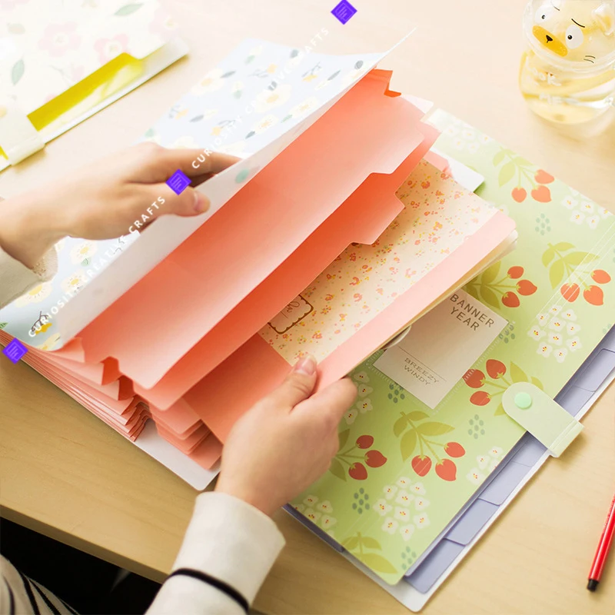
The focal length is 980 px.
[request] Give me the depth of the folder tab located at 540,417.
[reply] about 0.686 m
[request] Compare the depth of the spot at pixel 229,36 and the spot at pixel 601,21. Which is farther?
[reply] the spot at pixel 229,36
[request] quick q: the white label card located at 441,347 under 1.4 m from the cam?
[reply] yes
